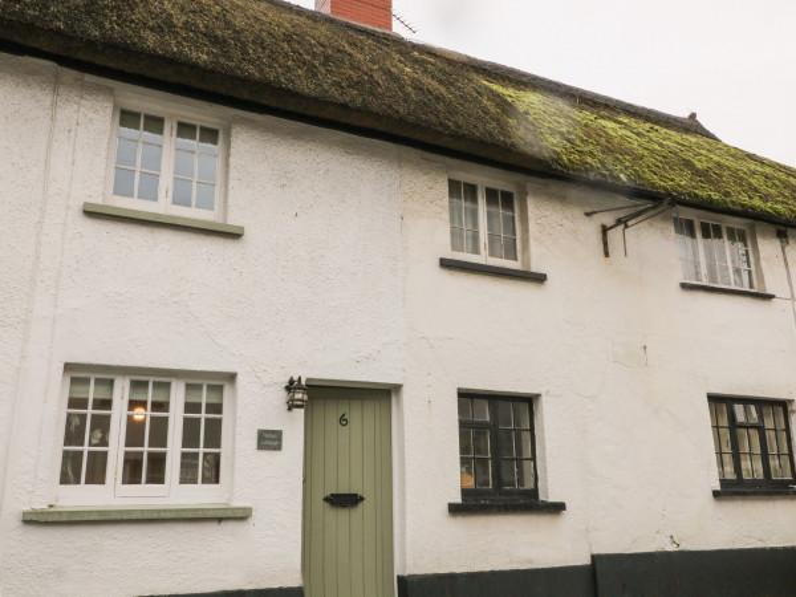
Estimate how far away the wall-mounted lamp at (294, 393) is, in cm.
655.1
